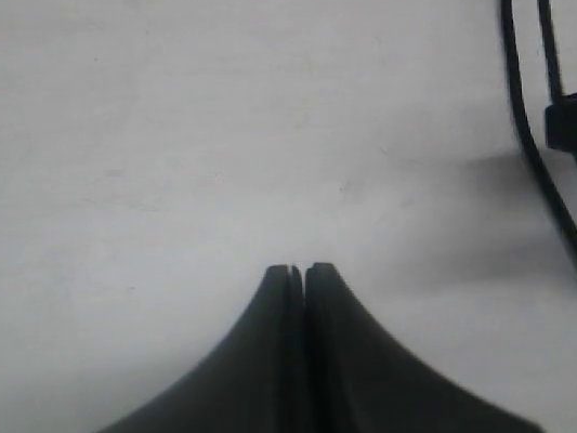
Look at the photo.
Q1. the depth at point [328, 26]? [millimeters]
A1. 347 millimeters

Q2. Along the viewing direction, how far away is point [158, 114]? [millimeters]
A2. 317 millimeters

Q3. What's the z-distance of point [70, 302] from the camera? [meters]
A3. 0.288 meters

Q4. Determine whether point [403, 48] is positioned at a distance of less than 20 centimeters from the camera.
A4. no

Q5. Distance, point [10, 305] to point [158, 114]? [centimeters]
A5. 13.0 centimeters

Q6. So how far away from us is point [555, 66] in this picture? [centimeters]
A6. 36.6 centimeters

